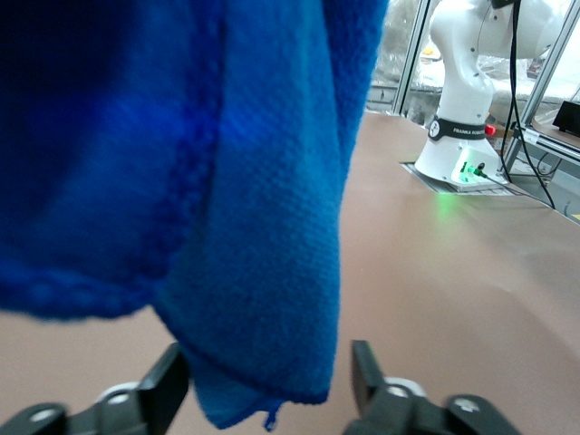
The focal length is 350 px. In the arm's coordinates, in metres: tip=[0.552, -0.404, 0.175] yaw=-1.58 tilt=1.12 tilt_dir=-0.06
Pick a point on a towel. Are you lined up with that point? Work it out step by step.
Towel: pixel (178, 133)
Going straight down, the gripper lands: below the picture
Error right in the picture: about -0.021 m
Error up in the picture: about -0.046 m, ignoring height (the point only appears above the landing spot because of the viewpoint)
Picture right, in the arm's axes = (cos(yaw), sin(yaw)) = (cos(-1.58), sin(-1.58)) = (-0.009, -1.000)
Picture up, in the arm's axes = (-sin(yaw), cos(yaw)) = (1.000, -0.009)
Move = error right * picture right + error up * picture up = -0.021 * (-0.009, -1.000) + (-0.046) * (1.000, -0.009) = (-0.046, 0.021) m
New position = tip + move = (0.552, -0.404) + (-0.046, 0.021) = (0.506, -0.383) m
Distance to move = sqrt((-0.046)^2 + 0.021^2) = 0.051 m
Lined up (within 0.02 m)? 0.051 >= 0.02, so no
